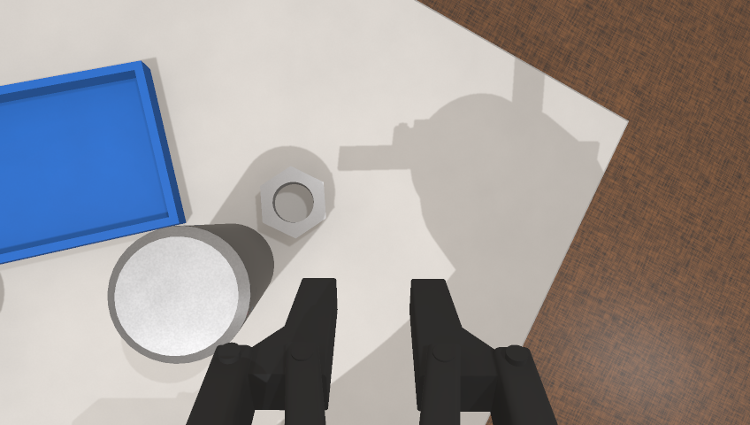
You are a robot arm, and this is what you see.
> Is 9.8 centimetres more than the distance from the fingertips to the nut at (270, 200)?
no
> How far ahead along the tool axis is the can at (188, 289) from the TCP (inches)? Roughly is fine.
around 2 inches
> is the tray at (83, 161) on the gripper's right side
no
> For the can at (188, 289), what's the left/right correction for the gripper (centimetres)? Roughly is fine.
left 7 centimetres
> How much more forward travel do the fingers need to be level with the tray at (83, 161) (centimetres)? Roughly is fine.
around 18 centimetres
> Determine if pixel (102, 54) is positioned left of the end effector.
yes
